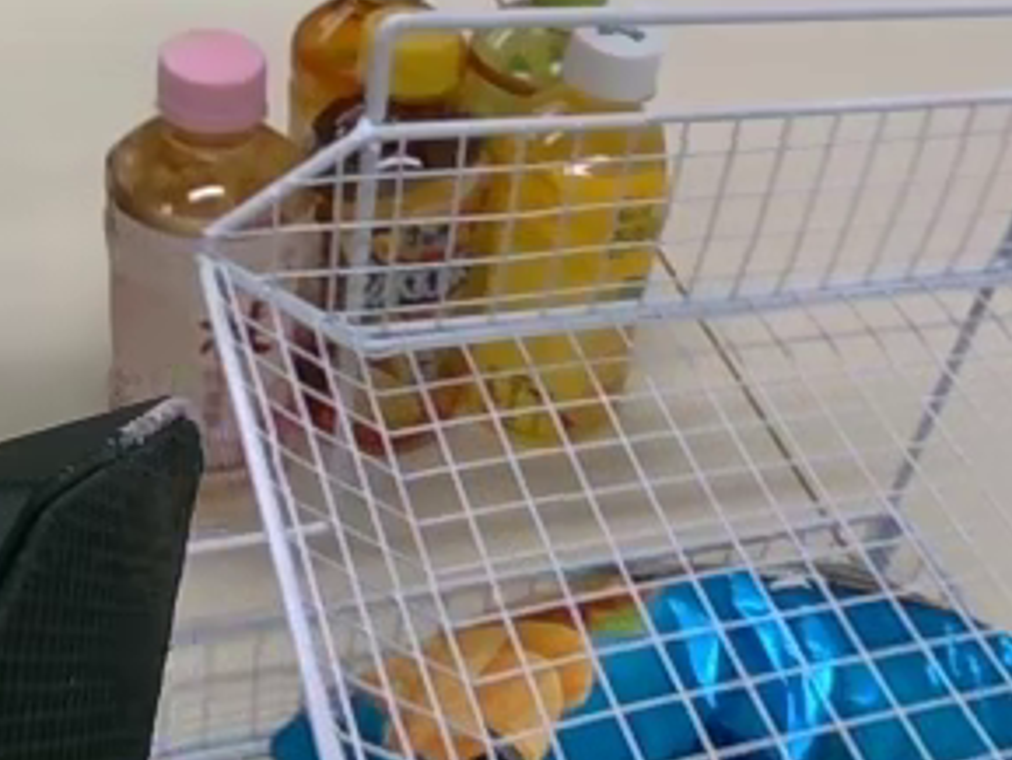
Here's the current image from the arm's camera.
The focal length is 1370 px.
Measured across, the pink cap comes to 3.0 cm.
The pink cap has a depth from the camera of 38.8 cm.
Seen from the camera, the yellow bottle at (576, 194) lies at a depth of 42.7 cm.
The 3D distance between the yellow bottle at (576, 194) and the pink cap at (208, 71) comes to 11.6 cm.
